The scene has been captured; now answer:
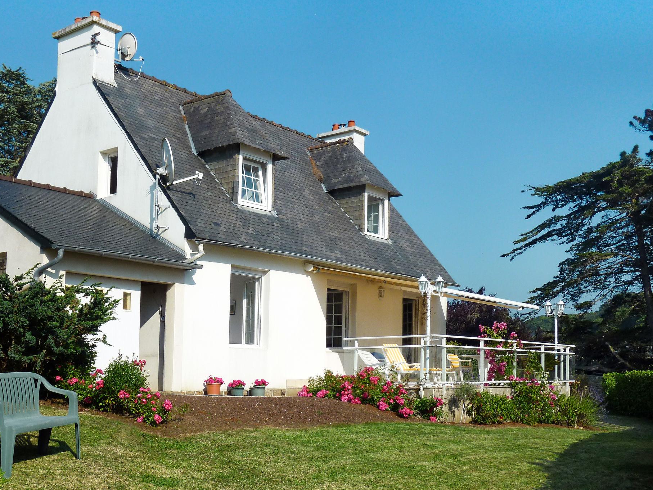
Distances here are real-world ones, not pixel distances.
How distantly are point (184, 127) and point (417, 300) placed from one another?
29.0 ft

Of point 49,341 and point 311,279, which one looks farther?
point 311,279

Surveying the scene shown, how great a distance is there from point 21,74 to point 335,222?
20.3 metres

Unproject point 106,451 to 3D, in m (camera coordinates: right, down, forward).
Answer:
(-2.63, 2.47, 8.62)

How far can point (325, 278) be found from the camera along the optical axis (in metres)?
17.9

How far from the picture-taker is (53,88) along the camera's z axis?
33.2 meters

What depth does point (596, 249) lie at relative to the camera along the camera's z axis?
31.2 m

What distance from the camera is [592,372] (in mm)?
31727

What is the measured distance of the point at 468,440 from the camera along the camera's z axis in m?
11.6

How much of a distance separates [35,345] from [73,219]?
398 cm

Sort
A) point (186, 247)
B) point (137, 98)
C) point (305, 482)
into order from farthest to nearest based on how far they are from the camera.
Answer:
point (137, 98)
point (186, 247)
point (305, 482)

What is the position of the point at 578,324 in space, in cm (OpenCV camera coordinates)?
(1113, 351, 3216)

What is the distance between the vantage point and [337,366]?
59.8 feet

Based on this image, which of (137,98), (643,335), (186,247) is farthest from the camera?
(643,335)

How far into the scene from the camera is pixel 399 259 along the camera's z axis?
20673 mm

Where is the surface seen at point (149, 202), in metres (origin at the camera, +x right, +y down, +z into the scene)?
(-3.73, -0.90, 15.17)

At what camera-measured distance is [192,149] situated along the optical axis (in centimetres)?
1752

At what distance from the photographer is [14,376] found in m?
8.02

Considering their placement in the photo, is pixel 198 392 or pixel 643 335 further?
pixel 643 335

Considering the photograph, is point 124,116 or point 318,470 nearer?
point 318,470

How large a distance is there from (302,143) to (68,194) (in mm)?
8997

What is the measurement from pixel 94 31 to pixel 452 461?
12.4 meters

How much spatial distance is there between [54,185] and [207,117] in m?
4.03
